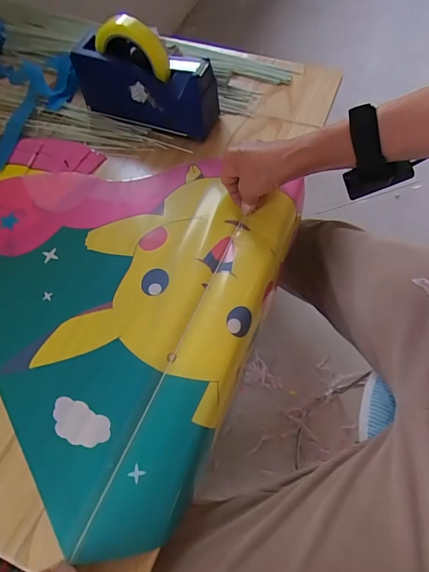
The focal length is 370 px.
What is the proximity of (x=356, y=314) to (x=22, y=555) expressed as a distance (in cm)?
45.2

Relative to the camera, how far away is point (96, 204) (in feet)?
1.713

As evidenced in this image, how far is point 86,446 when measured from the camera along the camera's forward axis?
0.379 meters

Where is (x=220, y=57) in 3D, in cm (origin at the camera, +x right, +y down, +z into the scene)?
(1.1, -40.1, 65.4)

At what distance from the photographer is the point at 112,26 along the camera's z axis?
0.483 m

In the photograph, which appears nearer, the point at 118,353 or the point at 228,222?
the point at 118,353

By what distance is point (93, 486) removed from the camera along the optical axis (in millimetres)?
356

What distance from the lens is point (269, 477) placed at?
807mm

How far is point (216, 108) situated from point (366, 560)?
58.4cm

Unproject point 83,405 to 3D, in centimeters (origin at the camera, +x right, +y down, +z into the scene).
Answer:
(-14.1, 12.9, 39.9)

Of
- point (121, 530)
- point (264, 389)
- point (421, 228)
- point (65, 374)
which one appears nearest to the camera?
point (121, 530)

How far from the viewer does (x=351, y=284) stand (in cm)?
52.2

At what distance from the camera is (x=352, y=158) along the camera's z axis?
1.275 feet

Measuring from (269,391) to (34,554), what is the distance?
621mm

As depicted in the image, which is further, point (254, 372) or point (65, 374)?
point (254, 372)

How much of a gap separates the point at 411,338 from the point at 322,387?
52.0 cm

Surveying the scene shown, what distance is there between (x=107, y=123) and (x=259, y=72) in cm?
26.9

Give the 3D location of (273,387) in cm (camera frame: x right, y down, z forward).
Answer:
(14.3, 24.8, 89.7)

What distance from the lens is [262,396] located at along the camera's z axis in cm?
87.8

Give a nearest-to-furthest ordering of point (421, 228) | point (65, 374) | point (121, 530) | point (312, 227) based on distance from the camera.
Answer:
point (121, 530), point (65, 374), point (312, 227), point (421, 228)

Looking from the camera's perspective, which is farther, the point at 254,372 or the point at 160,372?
the point at 254,372

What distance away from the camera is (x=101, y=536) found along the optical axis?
0.329 m

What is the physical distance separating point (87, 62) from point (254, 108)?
9.97 inches
